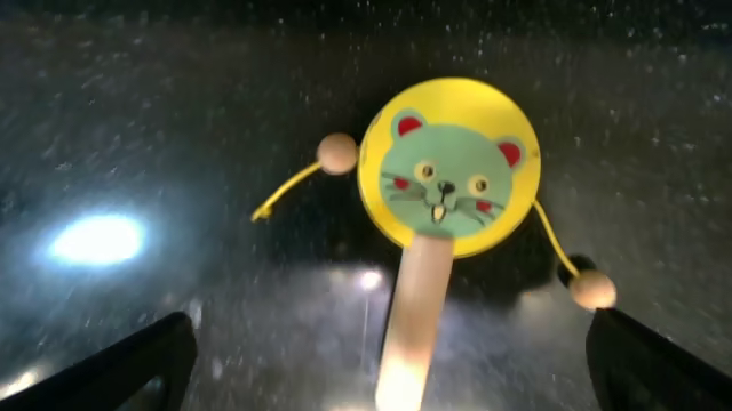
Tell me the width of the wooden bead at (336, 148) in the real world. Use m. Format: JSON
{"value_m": 0.012}

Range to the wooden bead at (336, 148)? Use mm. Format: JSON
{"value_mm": 108}

